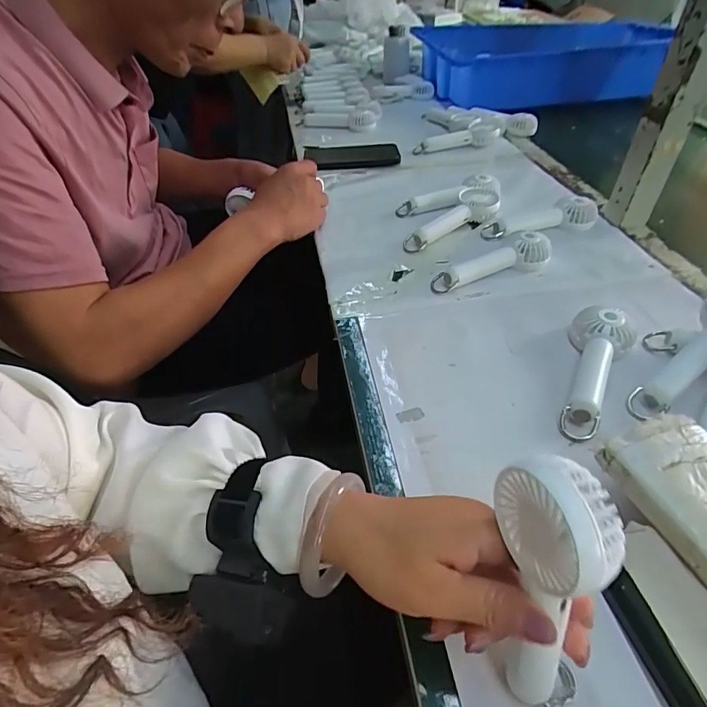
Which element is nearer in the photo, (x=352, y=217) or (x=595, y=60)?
(x=352, y=217)

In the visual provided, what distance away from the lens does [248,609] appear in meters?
0.26

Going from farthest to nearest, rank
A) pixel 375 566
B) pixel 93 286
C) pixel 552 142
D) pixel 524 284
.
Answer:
pixel 552 142
pixel 524 284
pixel 93 286
pixel 375 566

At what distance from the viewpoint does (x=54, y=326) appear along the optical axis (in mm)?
448

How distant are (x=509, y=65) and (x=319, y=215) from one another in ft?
2.19

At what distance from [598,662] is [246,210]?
21.58 inches

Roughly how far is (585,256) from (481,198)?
157 millimetres

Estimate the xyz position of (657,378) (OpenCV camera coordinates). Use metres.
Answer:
(0.264, 0.021, 0.402)

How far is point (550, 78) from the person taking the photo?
3.344 ft

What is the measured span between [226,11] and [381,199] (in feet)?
0.99

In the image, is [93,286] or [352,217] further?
[352,217]

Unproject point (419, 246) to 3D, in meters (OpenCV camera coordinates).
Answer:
(0.086, -0.139, 0.600)

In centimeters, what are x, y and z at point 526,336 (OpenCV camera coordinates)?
(17.9, -1.7, 47.8)

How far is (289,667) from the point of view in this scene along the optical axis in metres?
0.35

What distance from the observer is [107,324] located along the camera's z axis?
0.46 meters

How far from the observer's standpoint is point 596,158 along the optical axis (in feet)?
3.10

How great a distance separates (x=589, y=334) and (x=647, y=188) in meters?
0.29

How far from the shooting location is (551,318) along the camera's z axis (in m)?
0.50

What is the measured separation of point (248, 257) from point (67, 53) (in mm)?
267

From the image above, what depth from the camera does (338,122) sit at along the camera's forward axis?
0.95m

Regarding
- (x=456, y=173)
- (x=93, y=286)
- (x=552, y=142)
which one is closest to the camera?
(x=93, y=286)

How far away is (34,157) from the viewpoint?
432mm

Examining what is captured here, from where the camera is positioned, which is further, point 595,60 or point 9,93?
point 595,60
